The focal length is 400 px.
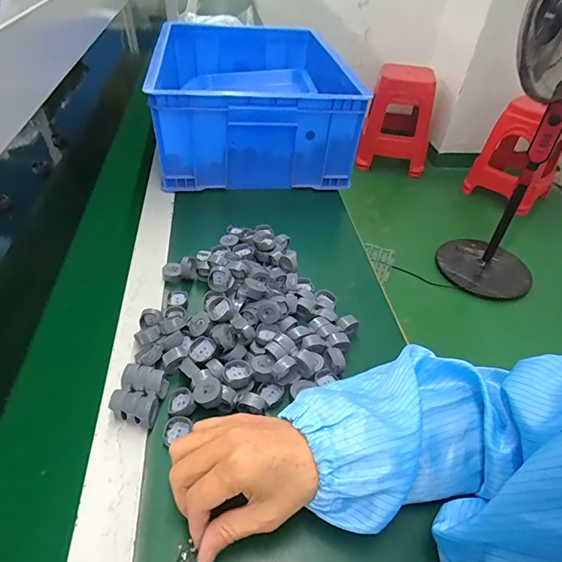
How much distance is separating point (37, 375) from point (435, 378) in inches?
16.49

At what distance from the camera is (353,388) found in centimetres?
39.4

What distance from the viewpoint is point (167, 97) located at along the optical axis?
0.584m

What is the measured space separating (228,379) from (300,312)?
13.6 cm

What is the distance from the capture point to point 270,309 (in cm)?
45.4

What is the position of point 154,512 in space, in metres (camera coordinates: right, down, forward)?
(-0.106, 0.193, 0.332)

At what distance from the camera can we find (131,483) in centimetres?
34.5

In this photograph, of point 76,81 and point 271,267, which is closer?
point 271,267

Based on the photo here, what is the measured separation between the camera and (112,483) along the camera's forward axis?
0.345 m

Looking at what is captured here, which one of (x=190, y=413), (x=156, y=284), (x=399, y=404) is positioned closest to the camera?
(x=399, y=404)

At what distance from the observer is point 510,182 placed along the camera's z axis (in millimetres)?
2025

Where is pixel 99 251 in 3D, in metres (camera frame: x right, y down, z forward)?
(-0.257, -0.042, 0.562)

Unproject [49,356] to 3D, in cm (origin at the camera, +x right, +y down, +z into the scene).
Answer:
(-26.6, 8.7, 45.8)

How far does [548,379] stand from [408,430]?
0.399 feet

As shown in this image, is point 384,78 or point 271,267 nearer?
point 271,267

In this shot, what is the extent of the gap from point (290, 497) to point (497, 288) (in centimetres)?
155.5

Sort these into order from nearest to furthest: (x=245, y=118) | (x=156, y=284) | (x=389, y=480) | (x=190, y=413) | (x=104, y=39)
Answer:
1. (x=389, y=480)
2. (x=190, y=413)
3. (x=156, y=284)
4. (x=245, y=118)
5. (x=104, y=39)

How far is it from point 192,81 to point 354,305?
0.744 meters

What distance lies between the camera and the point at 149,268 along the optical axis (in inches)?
21.17

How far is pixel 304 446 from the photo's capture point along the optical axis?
0.304 meters

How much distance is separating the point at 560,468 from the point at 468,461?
120 millimetres

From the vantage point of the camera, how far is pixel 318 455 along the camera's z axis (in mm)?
298

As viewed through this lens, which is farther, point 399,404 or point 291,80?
point 291,80
